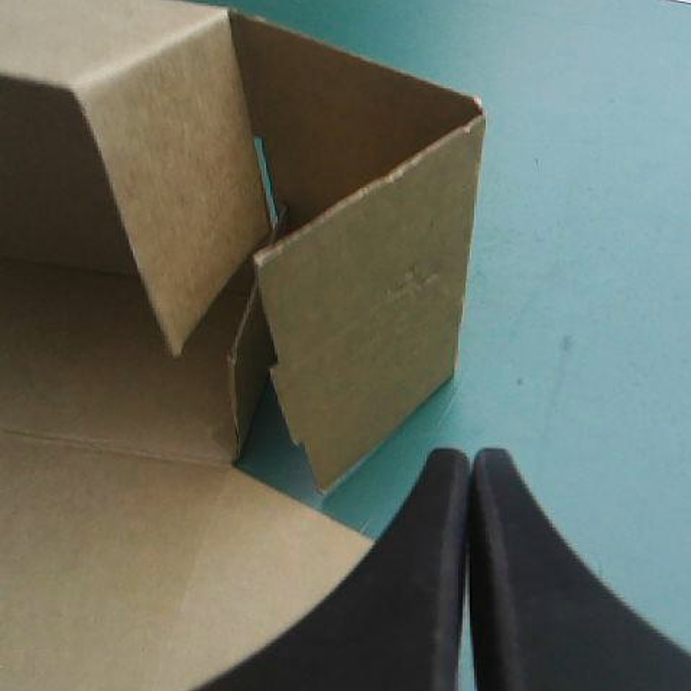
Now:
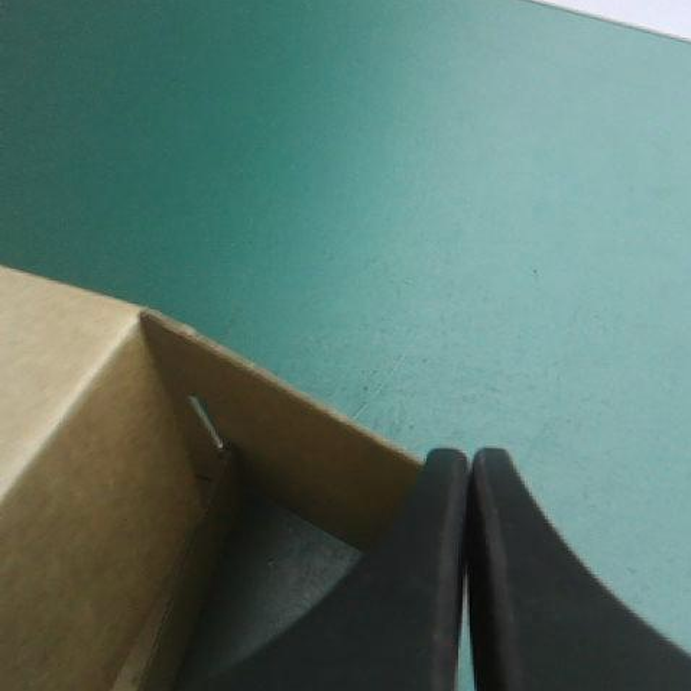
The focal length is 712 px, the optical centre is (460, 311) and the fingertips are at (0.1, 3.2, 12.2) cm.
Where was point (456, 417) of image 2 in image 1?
[478, 262]
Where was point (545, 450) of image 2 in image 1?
[553, 283]
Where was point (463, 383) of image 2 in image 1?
[482, 238]
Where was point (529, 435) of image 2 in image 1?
[539, 272]
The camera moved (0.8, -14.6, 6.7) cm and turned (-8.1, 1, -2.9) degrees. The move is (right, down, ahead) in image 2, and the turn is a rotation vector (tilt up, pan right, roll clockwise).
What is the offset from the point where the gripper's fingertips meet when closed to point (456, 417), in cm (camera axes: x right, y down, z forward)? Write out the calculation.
Match in image 1: (478, 262)
Lens distortion: small
Without the rotation = (478, 262) rotated by (8.1, -1, 2.9) degrees = (471, 160)
Parallax in y = 160 - 417 = -257 px
Pixels from centre = 160 - 311 = -151 px
Depth = (focal length × move down - pixels from centre × move ahead) / parallax = (712 × (-14.6) - (-151) × 6.7) / (-257) = (-10395.2 - (-1011.7)) / (-257) = -9383.5 / (-257) = 36.5 cm
Right of the camera = (x - centre x) × depth / focal length = (456 - 460) × 36.5 / 712 = -0.2 cm
Down from the camera = (y - centre y) × depth / focal length = (417 - 311) × 36.5 / 712 = 5.4 cm
From the fingertips = (right, down, depth) - fingertips = (-0.2, 5.4, 36.5) - (0.1, 3.2, 12.2) = (-0.3, 2.2, 24.3) cm
Would the fingertips close on that exact spot? no
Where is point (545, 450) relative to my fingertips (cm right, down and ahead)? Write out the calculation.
Match in image 1: (553, 283)
Lens distortion: small
Without the rotation = (553, 283) rotated by (8.1, -1, 2.9) degrees = (546, 186)
Parallax in y = 186 - 450 = -264 px
Pixels from centre = 186 - 311 = -125 px
Depth = (focal length × move down - pixels from centre × move ahead) / parallax = (712 × (-14.6) - (-125) × 6.7) / (-264) = (-10395.2 - (-837.5)) / (-264) = -9557.7 / (-264) = 36.2 cm
Right of the camera = (x - centre x) × depth / focal length = (545 - 460) × 36.2 / 712 = 4.3 cm
Down from the camera = (y - centre y) × depth / focal length = (450 - 311) × 36.2 / 712 = 7.1 cm
From the fingertips = (right, down, depth) - fingertips = (4.3, 7.1, 36.2) - (0.1, 3.2, 12.2) = (4.2, 3.9, 24.0) cm
Would the fingertips close on that exact spot? no
